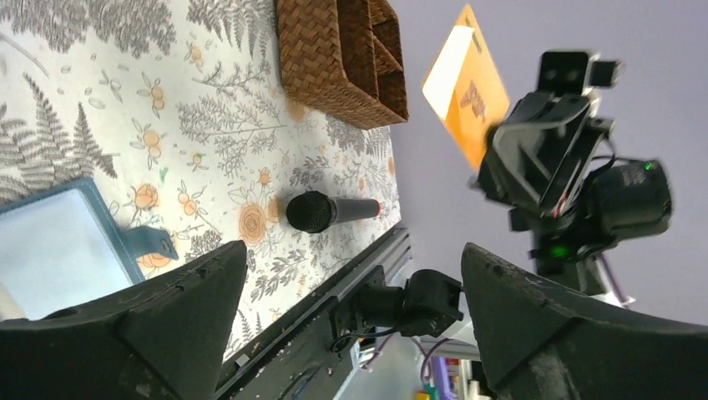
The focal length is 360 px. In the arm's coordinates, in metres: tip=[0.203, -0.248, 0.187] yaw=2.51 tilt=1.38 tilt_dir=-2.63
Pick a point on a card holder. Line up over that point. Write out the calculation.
Card holder: at (69, 254)
Going straight down, the gripper lands at: (103, 260)
Gap right in the picture ~ -0.018 m
Gap up in the picture ~ 0.003 m
Picture right, in the arm's axes = (cos(yaw), sin(yaw)) = (cos(2.51), sin(2.51)) = (-0.807, 0.590)
Picture up, in the arm's axes = (-sin(yaw), cos(yaw)) = (-0.590, -0.807)
Move = gap right * picture right + gap up * picture up = -0.018 * (-0.807, 0.590) + 0.003 * (-0.590, -0.807) = (0.013, -0.013) m
Target = tip + move = (0.203, -0.248) + (0.013, -0.013) = (0.216, -0.261) m
Distance to move = sqrt(0.013**2 + (-0.013)**2) = 0.018 m
Lined up before the move (within 0.02 m)? 0.018 < 0.02, so yes
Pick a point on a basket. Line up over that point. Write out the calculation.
Basket: at (337, 35)
Going straight down, the gripper lands at: (103, 260)
Gap right in the picture ~ 0.157 m
Gap up in the picture ~ 0.248 m
Picture right, in the arm's axes = (cos(yaw), sin(yaw)) = (cos(2.51), sin(2.51)) = (-0.807, 0.590)
Picture up, in the arm's axes = (-sin(yaw), cos(yaw)) = (-0.590, -0.807)
Move = gap right * picture right + gap up * picture up = 0.157 * (-0.807, 0.590) + 0.248 * (-0.590, -0.807) = (-0.273, -0.108) m
Target = tip + move = (0.203, -0.248) + (-0.273, -0.108) = (-0.070, -0.356) m
Distance to move = sqrt((-0.273)**2 + (-0.108)**2) = 0.294 m
Lined up before the move (within 0.02 m)? 0.294 >= 0.02, so no
